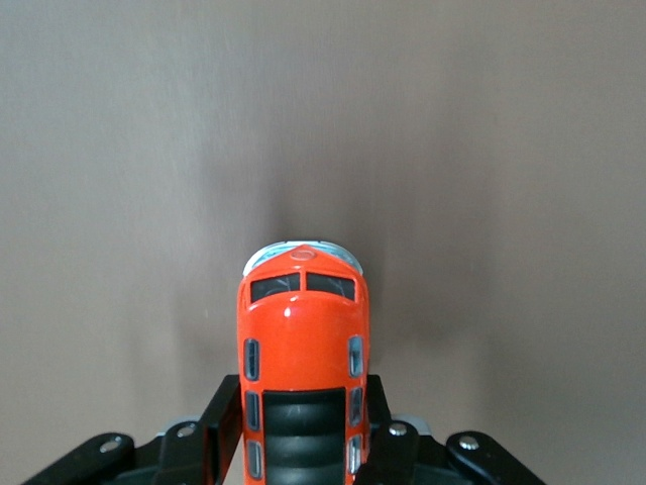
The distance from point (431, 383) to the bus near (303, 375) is 3.6 inches.
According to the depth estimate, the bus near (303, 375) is 4.8 inches from the camera.
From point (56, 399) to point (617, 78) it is 11.5 inches.
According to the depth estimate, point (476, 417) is 7.6 inches from the camera.
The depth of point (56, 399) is 6.8 inches.
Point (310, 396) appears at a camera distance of 4.8 inches.
